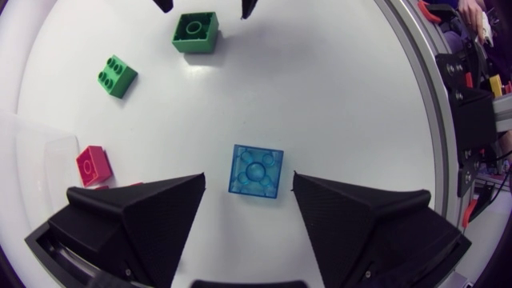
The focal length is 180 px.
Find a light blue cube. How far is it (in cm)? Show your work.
Location: (257, 164)
Edge pixels: (231, 168), (279, 174)
Size in pixels = sqrt((279 - 231)**2 + (174 - 168)**2) = 48 px
Physical size ~ 3.1 cm
Depth = focal length * physical size / size in pixels = 180 * 3.1 / 48 = 11.6 cm
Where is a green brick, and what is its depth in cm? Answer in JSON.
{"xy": [116, 77], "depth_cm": 12.9}
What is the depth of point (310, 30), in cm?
14.5
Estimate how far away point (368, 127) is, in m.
0.134
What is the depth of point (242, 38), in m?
0.146
